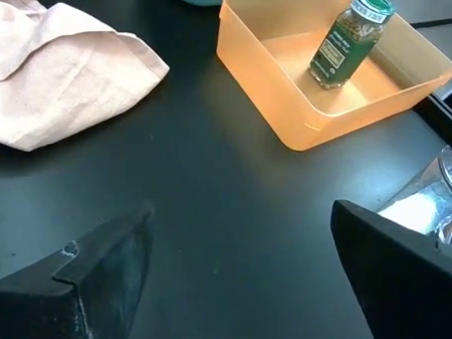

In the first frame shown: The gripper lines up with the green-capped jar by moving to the right.
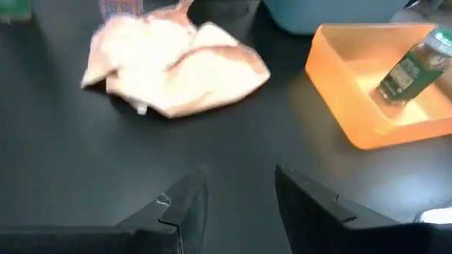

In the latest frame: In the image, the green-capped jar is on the right.
